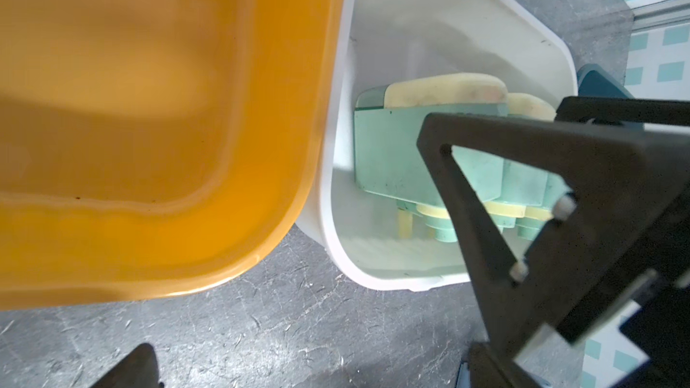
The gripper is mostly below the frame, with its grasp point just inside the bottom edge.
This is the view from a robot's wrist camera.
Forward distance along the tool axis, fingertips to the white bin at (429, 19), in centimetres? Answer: 17.4 cm
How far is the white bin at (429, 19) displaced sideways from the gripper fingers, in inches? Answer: 3.1 in right
